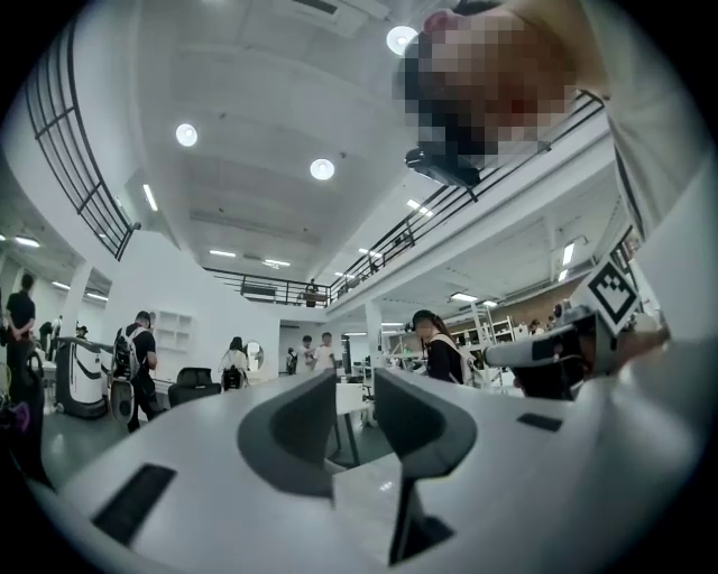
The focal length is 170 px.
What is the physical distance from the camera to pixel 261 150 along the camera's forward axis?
11.048 ft

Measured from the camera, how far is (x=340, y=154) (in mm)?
3812

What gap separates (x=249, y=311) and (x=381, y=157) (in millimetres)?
4906

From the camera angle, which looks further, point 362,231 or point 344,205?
point 362,231

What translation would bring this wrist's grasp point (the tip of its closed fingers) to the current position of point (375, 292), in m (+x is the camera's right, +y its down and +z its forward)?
(0.369, 0.043, 3.393)

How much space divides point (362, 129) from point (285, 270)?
7188mm

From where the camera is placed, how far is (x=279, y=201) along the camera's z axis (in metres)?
4.98

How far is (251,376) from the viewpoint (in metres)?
2.66

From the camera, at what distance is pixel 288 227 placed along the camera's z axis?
6.08 metres

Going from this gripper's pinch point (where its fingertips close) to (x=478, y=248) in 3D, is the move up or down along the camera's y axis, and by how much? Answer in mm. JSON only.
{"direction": "up", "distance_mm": 590}

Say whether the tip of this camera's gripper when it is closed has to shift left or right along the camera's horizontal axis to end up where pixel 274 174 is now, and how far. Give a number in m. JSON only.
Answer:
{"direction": "left", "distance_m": 2.411}

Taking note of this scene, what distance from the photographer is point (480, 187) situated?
6.625 feet

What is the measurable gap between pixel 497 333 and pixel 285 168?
9475 millimetres

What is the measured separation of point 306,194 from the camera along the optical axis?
4.92m

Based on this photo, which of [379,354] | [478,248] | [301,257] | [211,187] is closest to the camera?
[478,248]

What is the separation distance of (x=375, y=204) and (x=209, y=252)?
7.56 metres

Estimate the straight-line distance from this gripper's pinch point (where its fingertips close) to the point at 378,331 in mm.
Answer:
3458

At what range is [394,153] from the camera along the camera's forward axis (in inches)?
140.32

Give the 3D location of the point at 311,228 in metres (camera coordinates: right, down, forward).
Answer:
(-1.794, -2.331, 6.316)

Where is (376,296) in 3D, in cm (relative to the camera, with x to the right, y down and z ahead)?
(39.7, 18.9, 346.8)

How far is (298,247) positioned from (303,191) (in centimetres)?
284.8

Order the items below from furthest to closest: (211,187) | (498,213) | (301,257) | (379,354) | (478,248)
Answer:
(301,257), (211,187), (379,354), (478,248), (498,213)

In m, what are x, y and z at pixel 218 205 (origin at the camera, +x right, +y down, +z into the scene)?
(-4.747, -2.804, 4.500)

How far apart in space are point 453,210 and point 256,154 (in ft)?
16.21

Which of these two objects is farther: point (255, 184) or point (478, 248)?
point (255, 184)

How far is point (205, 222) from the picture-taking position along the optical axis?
4.93 metres

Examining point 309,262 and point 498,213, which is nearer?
point 498,213
